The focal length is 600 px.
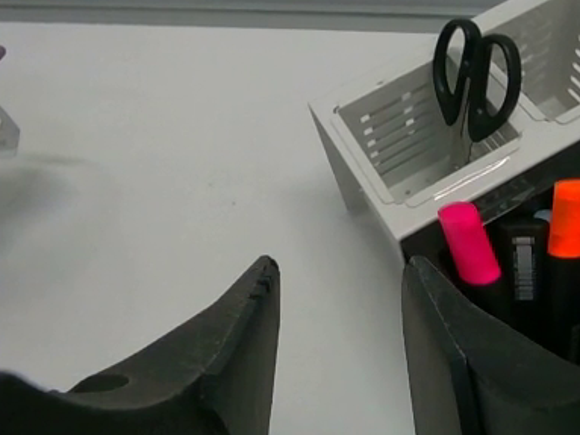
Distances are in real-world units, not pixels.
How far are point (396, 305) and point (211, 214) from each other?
0.549 feet

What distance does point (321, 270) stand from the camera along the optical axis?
433 mm

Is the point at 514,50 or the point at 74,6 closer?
the point at 514,50

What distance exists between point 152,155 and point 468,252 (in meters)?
0.348

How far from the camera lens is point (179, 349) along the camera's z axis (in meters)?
0.092

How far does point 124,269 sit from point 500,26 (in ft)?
1.072

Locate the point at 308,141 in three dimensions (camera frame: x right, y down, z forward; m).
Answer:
(0.016, -0.063, 0.494)

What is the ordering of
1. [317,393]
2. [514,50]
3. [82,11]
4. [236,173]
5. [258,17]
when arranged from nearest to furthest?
[514,50], [317,393], [236,173], [258,17], [82,11]

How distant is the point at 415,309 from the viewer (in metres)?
0.122

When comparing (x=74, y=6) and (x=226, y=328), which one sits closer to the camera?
(x=226, y=328)

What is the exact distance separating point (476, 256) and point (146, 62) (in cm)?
44.3

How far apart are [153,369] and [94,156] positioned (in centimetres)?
49.6

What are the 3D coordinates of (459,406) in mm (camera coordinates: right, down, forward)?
(22, 24, 76)

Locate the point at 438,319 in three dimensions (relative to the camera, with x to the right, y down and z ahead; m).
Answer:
(0.025, 0.017, 0.099)

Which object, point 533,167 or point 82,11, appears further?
point 82,11

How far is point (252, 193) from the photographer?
0.483 metres

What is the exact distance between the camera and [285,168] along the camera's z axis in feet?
1.596

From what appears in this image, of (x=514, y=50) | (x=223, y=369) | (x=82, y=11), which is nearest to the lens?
(x=223, y=369)

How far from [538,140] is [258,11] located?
41.6 cm

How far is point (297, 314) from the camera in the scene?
421mm

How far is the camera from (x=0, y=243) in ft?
1.726

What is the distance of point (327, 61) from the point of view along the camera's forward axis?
1.751 ft

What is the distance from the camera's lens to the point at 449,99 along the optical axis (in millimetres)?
328
